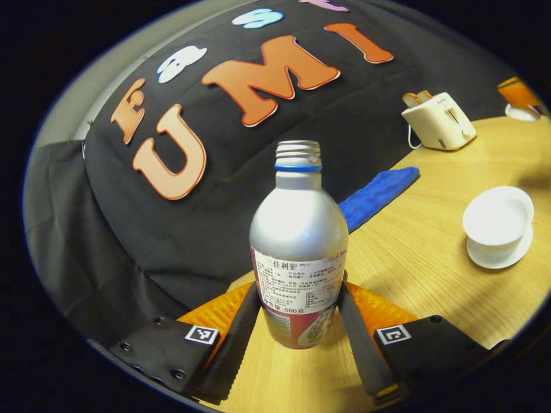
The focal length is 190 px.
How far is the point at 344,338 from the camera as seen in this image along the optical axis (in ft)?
0.49

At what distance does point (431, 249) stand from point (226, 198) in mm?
519

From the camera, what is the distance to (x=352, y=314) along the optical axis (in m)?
0.09

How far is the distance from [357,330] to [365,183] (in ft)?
1.72

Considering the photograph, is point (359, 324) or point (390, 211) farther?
point (390, 211)

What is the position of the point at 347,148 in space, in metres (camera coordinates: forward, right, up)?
(0.490, 0.209, 0.197)

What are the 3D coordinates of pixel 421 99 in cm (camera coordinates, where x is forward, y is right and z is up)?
(30.2, 39.4, 35.3)

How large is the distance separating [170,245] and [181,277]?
0.16 meters

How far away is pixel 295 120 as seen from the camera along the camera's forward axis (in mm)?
472

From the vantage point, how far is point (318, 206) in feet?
0.30

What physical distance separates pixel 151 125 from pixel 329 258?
0.72m

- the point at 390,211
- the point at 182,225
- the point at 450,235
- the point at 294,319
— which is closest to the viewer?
the point at 294,319

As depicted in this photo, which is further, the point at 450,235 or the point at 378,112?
the point at 378,112

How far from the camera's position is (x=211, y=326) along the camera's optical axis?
0.07 m

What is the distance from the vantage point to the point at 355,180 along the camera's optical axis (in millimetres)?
512

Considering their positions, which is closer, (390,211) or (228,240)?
(390,211)

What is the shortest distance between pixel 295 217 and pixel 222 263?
58.4cm

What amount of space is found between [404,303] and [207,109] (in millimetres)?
674

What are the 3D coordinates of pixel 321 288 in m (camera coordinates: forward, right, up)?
(0.092, 0.025, -0.053)

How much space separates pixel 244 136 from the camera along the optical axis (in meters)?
0.49

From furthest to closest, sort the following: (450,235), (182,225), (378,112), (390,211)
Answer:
(182,225), (378,112), (390,211), (450,235)

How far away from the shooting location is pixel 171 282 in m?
0.62

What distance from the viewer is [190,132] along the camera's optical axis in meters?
0.49
